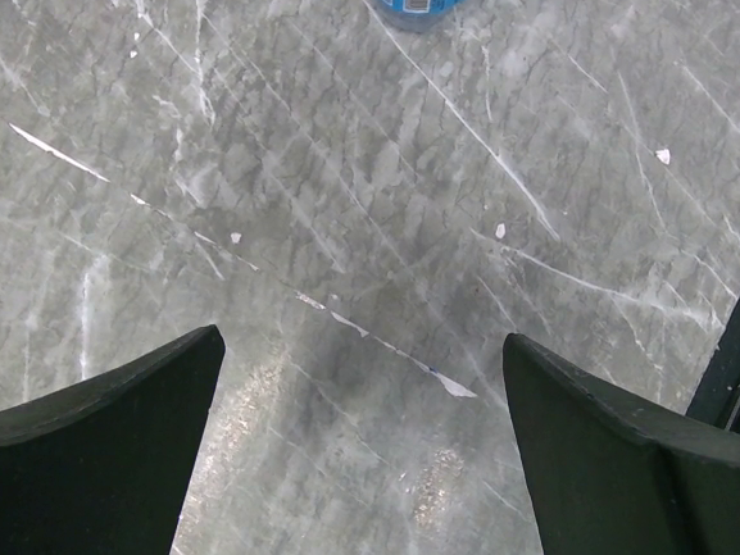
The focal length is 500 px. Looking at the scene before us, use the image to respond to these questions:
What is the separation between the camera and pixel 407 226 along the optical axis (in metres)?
0.272

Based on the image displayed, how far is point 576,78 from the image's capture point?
288 mm

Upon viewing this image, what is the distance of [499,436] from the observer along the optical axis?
257mm

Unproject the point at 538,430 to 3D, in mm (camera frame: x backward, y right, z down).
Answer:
(-122, 41, 38)

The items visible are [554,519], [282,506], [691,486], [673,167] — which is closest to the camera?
[691,486]

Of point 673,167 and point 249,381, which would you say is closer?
point 249,381

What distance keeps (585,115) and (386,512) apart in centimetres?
24.3

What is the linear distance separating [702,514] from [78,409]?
0.094 m

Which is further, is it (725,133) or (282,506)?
(725,133)

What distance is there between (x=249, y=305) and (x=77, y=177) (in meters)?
0.117

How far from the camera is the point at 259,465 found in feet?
0.828

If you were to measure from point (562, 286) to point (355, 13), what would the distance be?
19.5cm

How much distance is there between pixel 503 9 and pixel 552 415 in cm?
26.4

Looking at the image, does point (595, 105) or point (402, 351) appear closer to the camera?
point (402, 351)

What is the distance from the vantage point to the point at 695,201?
279 mm

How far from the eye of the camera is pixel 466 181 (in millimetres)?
277

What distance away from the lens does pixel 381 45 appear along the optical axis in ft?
0.945

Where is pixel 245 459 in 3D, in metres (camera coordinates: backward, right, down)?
(-0.253, -0.063, 0.092)

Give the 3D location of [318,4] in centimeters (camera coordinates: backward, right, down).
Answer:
(-29.1, -3.0, -15.8)

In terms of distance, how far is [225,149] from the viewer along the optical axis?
0.907 ft

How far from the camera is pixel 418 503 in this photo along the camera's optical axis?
0.251 metres

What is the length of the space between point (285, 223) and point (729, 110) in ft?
0.870

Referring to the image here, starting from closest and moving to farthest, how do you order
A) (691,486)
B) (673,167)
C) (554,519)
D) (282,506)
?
(691,486) < (554,519) < (282,506) < (673,167)
